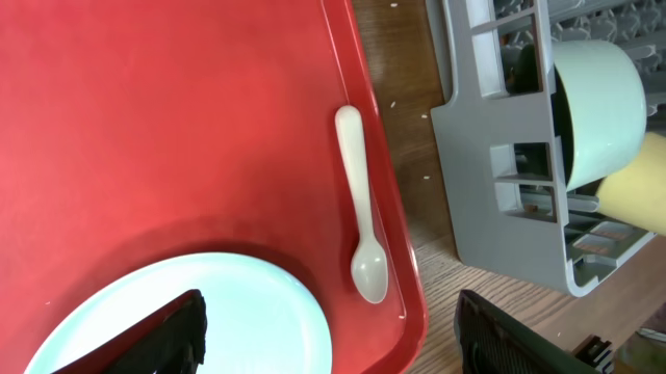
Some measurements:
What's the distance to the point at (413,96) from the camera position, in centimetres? About 29.2 cm.
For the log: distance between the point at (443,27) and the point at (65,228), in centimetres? About 29.8 cm.
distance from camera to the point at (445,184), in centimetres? About 31.7 cm.
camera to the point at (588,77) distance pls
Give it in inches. About 8.2 in.
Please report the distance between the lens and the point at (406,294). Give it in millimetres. About 302 mm.
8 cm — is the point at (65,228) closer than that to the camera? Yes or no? No.
